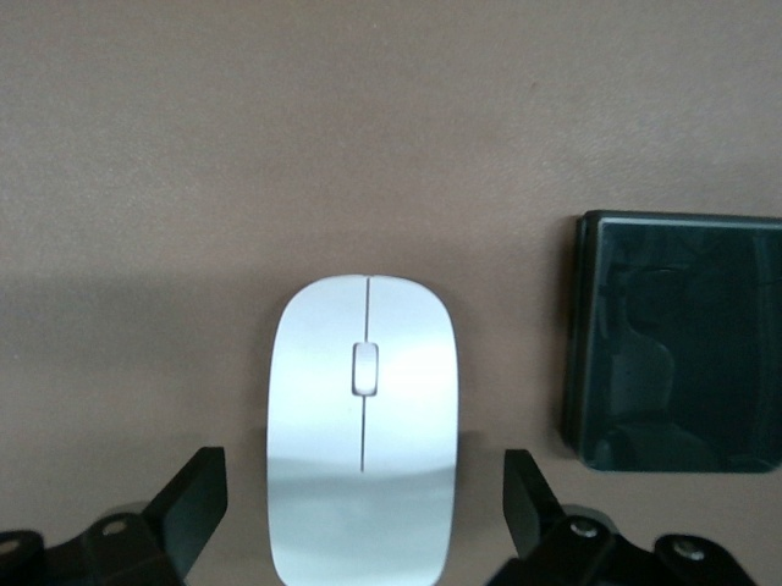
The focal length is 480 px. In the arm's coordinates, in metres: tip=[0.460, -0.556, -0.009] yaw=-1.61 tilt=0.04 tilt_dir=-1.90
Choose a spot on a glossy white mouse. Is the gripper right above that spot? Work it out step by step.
Glossy white mouse: at (363, 423)
Spot straight below the gripper: (365, 477)
Error right in the image ≈ 0.001 m
Error up in the image ≈ 0.030 m
Image right, in the arm's axes = (cos(yaw), sin(yaw)) = (cos(-1.61), sin(-1.61)) = (-0.039, -0.999)
Image up, in the arm's axes = (-sin(yaw), cos(yaw)) = (0.999, -0.039)
Move = error right × image right + error up × image up = 0.001 × (-0.039, -0.999) + 0.030 × (0.999, -0.039) = (0.030, -0.002) m
Target = tip + move = (0.460, -0.556) + (0.030, -0.002) = (0.490, -0.558) m
Length of the move = √(0.030² + (-0.002)²) = 0.030 m
Lined up (within 0.02 m)? 0.030 ≥ 0.02, so no
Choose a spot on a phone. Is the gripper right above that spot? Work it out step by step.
Phone: at (676, 342)
Spot straight below the gripper: (365, 477)
Error right in the image ≈ 0.098 m
Error up in the image ≈ 0.048 m
Image right, in the arm's axes = (cos(yaw), sin(yaw)) = (cos(-1.61), sin(-1.61)) = (-0.039, -0.999)
Image up, in the arm's axes = (-sin(yaw), cos(yaw)) = (0.999, -0.039)
Move = error right × image right + error up × image up = 0.098 × (-0.039, -0.999) + 0.048 × (0.999, -0.039) = (0.044, -0.100) m
Target = tip + move = (0.460, -0.556) + (0.044, -0.100) = (0.504, -0.656) m
Length of the move = √(0.044² + (-0.100)²) = 0.109 m
Lined up (within 0.02 m)? 0.109 ≥ 0.02, so no
